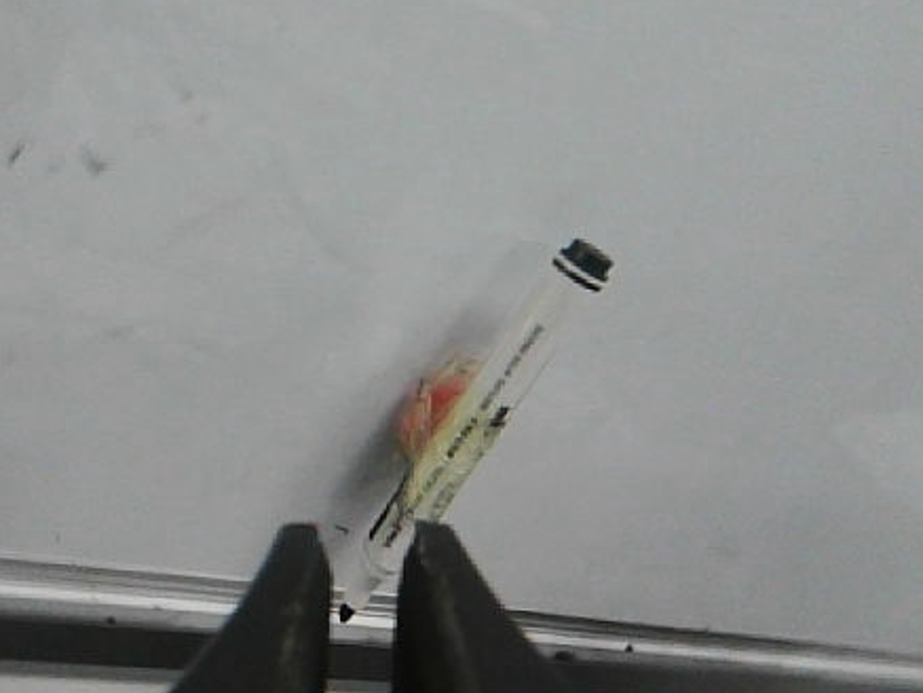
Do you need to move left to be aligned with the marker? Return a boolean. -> False
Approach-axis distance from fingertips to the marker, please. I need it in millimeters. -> 165 mm ahead.
